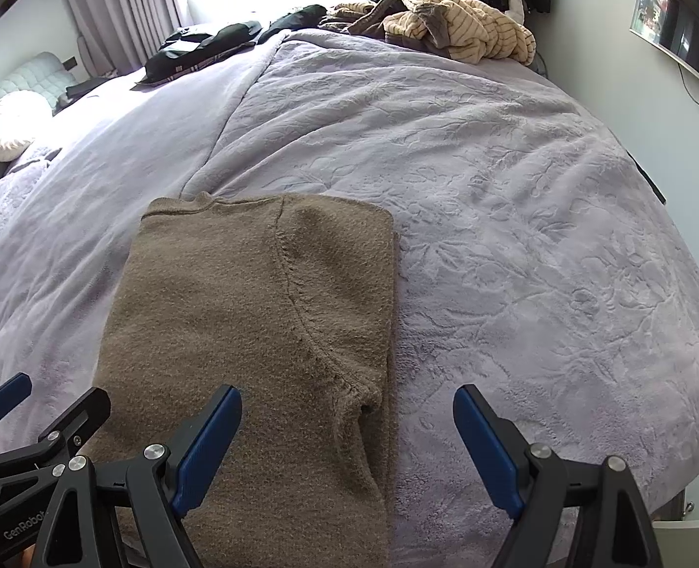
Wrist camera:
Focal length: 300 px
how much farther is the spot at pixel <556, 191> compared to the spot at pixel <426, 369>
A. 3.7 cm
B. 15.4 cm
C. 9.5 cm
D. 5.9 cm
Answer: C.
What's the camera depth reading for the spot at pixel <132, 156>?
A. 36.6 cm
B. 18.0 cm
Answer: A.
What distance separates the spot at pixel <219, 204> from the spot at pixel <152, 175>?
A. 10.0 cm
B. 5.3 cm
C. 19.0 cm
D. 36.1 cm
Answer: C.
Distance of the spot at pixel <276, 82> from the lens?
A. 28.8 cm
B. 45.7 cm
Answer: B.
